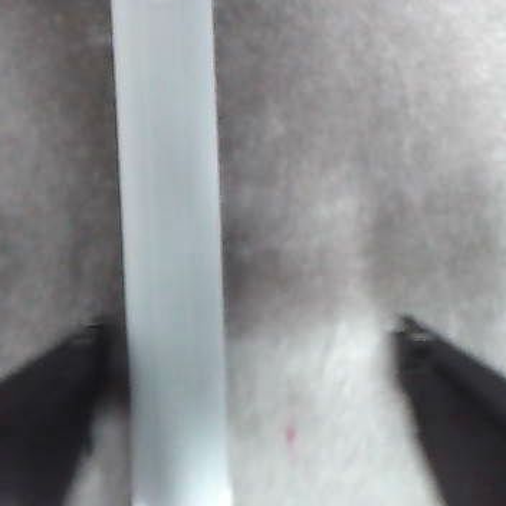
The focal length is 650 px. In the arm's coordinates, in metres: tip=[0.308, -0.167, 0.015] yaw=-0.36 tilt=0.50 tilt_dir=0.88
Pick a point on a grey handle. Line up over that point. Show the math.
Grey handle: at (166, 223)
Where the gripper would land: (247, 337)
Gap right in the image ≈ -0.018 m
Gap up in the image ≈ 0.023 m
Image right, in the arm's axes = (cos(yaw), sin(yaw)) = (cos(-0.36), sin(-0.36)) = (0.936, -0.352)
Image up, in the arm's axes = (-sin(yaw), cos(yaw)) = (0.352, 0.936)
Move = gap right × image right + gap up × image up = -0.018 × (0.936, -0.352) + 0.023 × (0.352, 0.936) = (-0.009, 0.028) m
Target = tip + move = (0.308, -0.167) + (-0.009, 0.028) = (0.299, -0.139) m
Distance to move = √((-0.009)² + 0.028²) = 0.029 m
Lined up before moving (within 0.02 m)? 0.029 ≥ 0.02, so no
